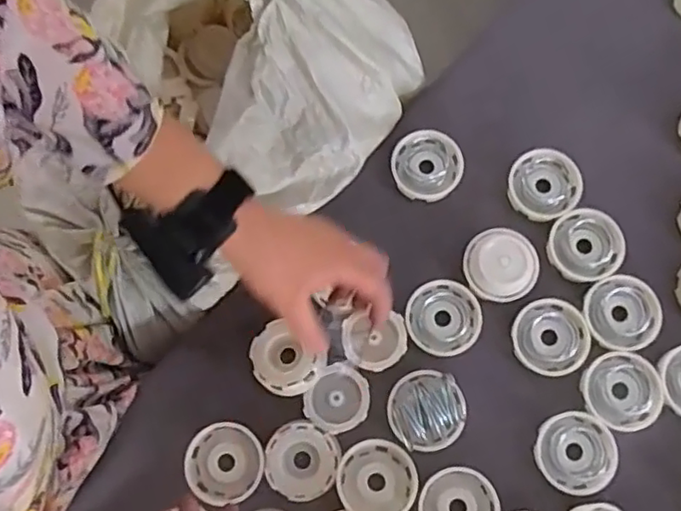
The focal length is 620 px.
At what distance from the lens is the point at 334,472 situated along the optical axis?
520 millimetres

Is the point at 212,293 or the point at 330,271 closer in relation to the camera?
the point at 330,271

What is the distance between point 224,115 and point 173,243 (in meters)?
0.168

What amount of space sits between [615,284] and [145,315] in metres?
0.438

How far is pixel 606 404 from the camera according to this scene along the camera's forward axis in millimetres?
537

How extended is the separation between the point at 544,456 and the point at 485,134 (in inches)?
12.21

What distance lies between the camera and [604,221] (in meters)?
0.563

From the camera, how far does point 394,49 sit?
0.592 metres

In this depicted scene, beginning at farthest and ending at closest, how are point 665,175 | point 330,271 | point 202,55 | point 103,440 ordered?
point 202,55
point 665,175
point 103,440
point 330,271

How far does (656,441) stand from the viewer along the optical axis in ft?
1.755

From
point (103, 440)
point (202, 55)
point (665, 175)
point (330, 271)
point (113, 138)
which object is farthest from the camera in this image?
point (202, 55)

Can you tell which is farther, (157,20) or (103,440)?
(157,20)

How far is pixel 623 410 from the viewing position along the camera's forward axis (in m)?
0.535

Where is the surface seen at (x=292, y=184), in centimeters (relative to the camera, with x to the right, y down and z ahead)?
(-4.5, -6.6, 58.0)

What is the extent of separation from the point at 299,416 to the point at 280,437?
0.078 feet

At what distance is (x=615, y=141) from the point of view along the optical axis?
2.015ft

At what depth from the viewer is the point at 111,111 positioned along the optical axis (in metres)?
0.372

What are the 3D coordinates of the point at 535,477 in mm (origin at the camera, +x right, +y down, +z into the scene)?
(167, 190, 527)

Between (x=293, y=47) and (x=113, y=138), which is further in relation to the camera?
(x=293, y=47)

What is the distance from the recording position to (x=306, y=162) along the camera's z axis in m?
0.572

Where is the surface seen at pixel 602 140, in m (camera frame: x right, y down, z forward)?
(0.263, -0.115, 0.616)

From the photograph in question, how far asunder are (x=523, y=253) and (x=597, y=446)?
0.176 metres

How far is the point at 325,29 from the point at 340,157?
0.113m
